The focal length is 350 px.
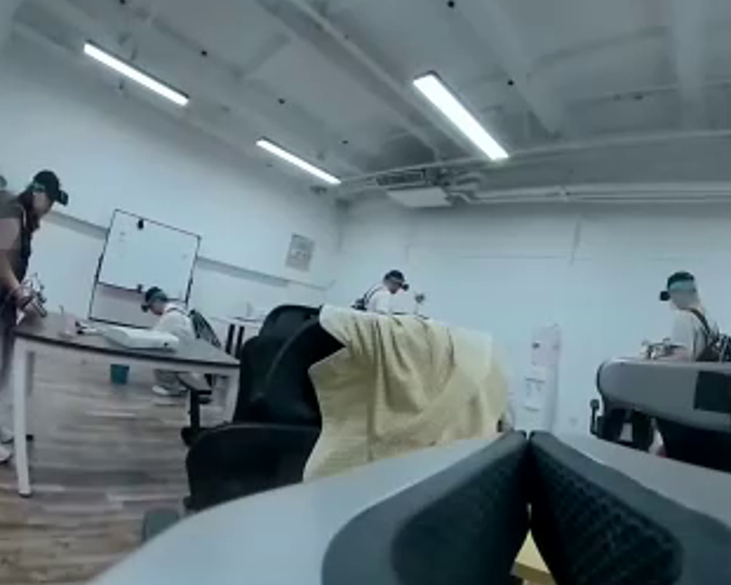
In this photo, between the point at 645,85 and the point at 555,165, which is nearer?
the point at 645,85

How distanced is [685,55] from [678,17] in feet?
1.51

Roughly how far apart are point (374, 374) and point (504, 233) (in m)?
4.52

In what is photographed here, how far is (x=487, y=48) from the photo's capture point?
2894 millimetres

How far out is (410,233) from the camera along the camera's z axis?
577.2cm

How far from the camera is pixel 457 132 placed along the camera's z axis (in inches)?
156.41

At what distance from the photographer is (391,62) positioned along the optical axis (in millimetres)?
3562

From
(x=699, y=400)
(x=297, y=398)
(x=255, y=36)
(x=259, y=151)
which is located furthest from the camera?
(x=259, y=151)

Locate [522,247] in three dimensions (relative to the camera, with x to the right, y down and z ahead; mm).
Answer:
(1992, -569, 4258)

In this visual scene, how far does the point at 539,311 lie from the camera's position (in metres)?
3.95

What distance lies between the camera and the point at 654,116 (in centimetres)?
273.6

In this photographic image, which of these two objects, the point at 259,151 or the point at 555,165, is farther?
the point at 259,151

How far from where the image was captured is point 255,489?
0.49 metres

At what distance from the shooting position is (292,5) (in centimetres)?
303.1

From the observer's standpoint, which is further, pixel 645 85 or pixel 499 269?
pixel 499 269

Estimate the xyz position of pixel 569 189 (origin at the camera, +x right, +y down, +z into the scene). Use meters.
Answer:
(2.099, -1.110, 3.213)

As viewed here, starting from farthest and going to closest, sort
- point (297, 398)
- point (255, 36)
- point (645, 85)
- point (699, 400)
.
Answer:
point (255, 36) > point (645, 85) > point (297, 398) > point (699, 400)

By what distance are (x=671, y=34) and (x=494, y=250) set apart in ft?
11.00

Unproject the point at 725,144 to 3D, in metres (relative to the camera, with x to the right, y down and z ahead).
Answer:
(3.758, -1.635, 2.280)

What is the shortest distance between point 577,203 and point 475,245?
154.6cm

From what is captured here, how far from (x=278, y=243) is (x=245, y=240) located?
580mm

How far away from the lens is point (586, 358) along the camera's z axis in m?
3.44

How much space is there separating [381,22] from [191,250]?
13.087 feet
